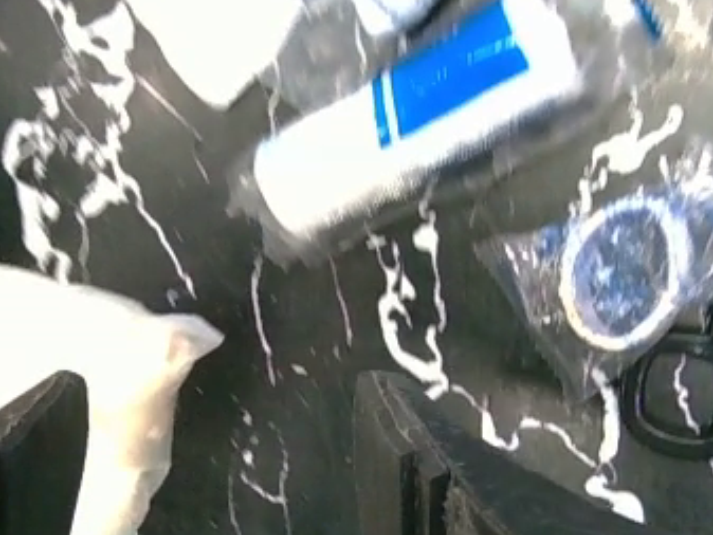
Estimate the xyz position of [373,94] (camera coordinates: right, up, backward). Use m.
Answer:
(0.004, 0.043, -0.209)

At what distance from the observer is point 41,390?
0.12 m

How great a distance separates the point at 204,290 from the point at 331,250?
0.05 m

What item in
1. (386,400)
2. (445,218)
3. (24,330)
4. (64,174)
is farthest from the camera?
(64,174)

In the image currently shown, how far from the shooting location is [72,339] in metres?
0.18

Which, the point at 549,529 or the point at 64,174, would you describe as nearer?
the point at 549,529

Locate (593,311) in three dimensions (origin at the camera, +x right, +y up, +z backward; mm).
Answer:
(58, -11, -212)

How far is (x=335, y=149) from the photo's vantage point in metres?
0.21

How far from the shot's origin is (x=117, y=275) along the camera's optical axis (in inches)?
10.88

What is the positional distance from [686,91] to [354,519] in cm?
15.2

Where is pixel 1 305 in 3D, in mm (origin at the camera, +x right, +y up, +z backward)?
(-81, -9, -181)

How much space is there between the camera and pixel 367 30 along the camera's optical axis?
0.737ft

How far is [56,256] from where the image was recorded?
0.28m

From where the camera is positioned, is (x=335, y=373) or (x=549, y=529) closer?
(x=549, y=529)

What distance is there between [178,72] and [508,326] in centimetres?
12.5

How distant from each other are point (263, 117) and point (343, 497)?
0.393 ft

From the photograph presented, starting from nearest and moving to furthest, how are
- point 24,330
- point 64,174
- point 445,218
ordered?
point 24,330 → point 445,218 → point 64,174

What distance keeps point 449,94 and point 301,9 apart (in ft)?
0.20

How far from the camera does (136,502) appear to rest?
0.20 m

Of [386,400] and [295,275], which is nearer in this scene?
[386,400]

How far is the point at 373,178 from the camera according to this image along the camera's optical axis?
212mm

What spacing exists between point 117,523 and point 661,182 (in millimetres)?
160

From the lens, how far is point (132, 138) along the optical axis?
0.880ft
